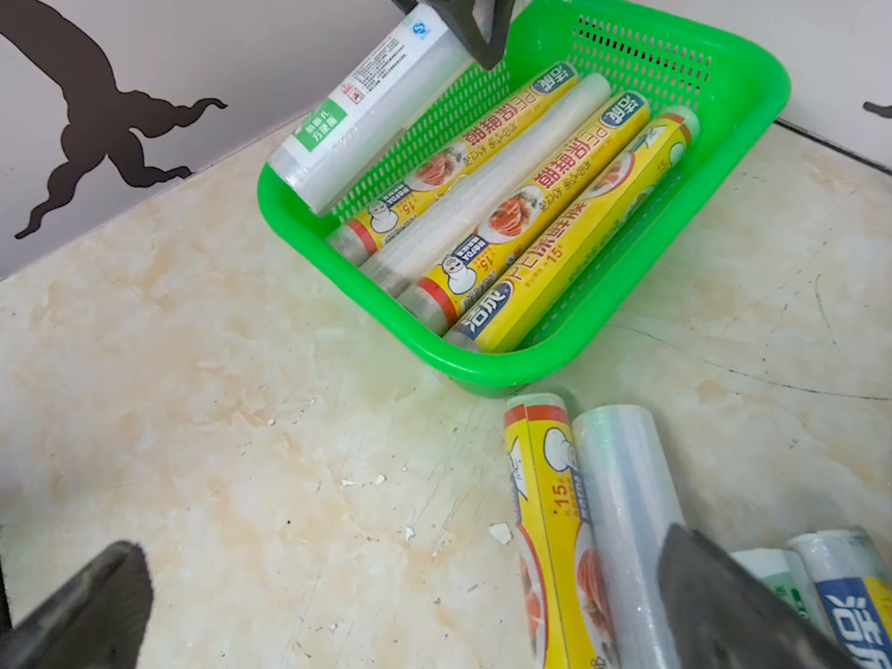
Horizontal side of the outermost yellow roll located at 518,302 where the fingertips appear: left
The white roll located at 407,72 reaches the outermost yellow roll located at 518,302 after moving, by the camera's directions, 7.6 centimetres right, 13.1 centimetres down and 4.7 centimetres forward.
